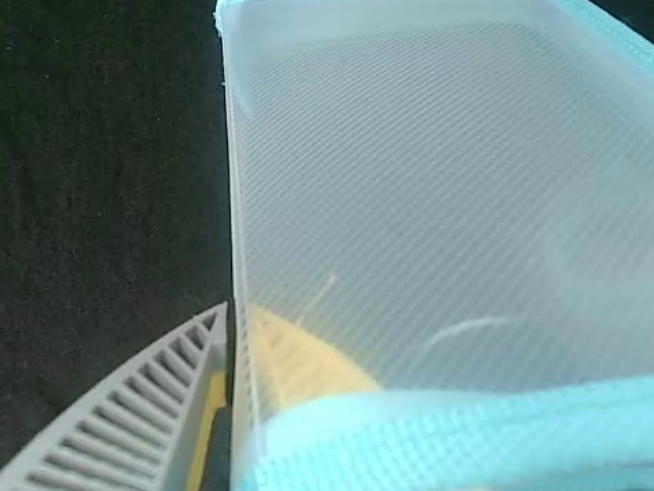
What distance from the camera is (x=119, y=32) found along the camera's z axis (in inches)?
8.85

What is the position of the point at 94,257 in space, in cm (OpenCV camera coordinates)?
(-9.2, 0.5, 24.5)

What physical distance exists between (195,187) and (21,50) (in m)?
0.080

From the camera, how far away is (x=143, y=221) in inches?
9.54

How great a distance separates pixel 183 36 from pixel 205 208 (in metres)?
0.064

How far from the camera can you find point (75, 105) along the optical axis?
0.758 ft

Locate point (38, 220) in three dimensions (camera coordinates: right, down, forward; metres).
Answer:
(-0.112, -0.010, 0.241)

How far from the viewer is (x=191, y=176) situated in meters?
0.239

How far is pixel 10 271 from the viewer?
24.5 centimetres

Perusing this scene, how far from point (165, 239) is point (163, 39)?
75 mm

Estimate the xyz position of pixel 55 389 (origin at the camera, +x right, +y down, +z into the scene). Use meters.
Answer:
(-0.112, 0.060, 0.259)

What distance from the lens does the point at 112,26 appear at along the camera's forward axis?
0.736 ft

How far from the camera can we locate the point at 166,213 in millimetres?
242

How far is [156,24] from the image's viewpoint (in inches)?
8.85

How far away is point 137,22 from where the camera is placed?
0.736 ft

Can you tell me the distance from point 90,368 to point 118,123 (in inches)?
3.95

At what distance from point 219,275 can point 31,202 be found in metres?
0.078

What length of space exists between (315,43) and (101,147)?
9.1 cm
